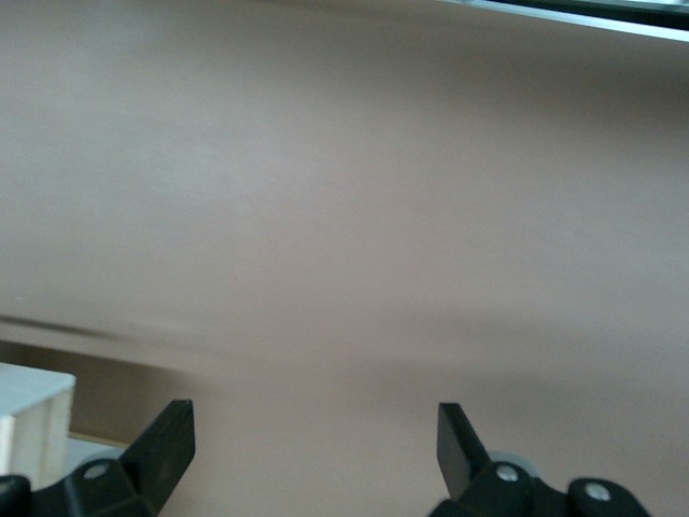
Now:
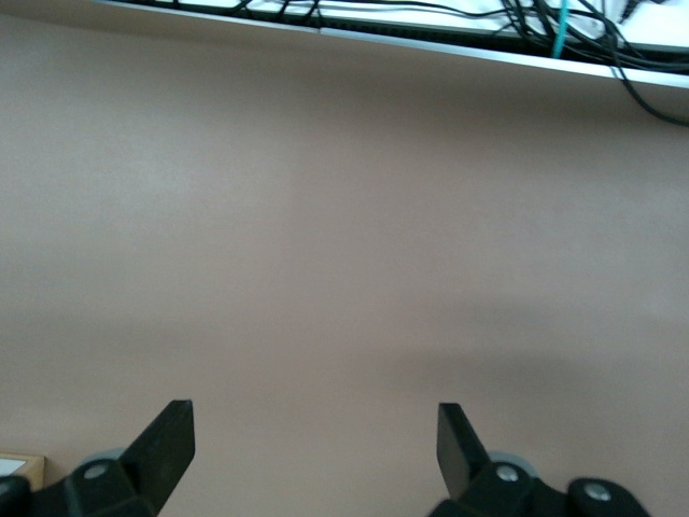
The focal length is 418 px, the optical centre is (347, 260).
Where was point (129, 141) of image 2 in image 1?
[248, 114]
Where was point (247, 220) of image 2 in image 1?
[368, 205]
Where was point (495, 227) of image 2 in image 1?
[647, 227]
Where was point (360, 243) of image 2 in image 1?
[491, 237]
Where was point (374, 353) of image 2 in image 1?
[497, 360]
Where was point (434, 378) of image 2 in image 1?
[563, 392]
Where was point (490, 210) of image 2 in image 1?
[642, 207]
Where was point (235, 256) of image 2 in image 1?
[352, 244]
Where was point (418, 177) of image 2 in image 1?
[562, 166]
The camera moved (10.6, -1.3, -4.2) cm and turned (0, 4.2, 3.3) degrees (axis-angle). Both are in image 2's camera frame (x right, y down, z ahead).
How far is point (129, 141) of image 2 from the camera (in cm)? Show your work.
In image 1: (248, 114)
Lens distortion: small
Corrected for the turn = (248, 114) rotated by (0, -4.2, -3.3) degrees = (207, 118)
Shift in x = 207 - 129 = 78 px
Pixels from centre = 207 - 347 = -140 px
Depth = (focal length * move right - pixels from centre * move ahead) / shift = (418 * 10.6 - (-140) * (-4.2)) / 78 = (4430.8 - 588) / 78 = 3842.8 / 78 = 49.3 cm
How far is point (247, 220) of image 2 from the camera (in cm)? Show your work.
In image 1: (368, 205)
Lens distortion: small
Corrected for the turn = (368, 205) rotated by (0, -4.2, -3.3) degrees = (334, 205)
Shift in x = 334 - 247 = 87 px
Pixels from centre = 334 - 347 = -13 px
Depth = (focal length * move right - pixels from centre * move ahead) / shift = (418 * 10.6 - (-13) * (-4.2)) / 87 = (4430.8 - 54.6) / 87 = 4376.2 / 87 = 50.3 cm
